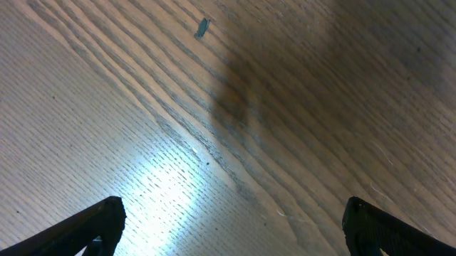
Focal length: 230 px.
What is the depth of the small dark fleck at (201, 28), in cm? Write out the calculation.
Actual size ≈ 1.4 cm
Edges: (196, 37), (207, 20)
Apparent size = √((207 − 196)² + (37 − 20)²) = 20 px
Depth = focal length × actual size ÷ apparent size = 230 × 1.4 ÷ 20 = 16.1 cm
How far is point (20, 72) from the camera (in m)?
0.17
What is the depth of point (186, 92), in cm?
17.1
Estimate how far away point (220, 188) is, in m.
0.18
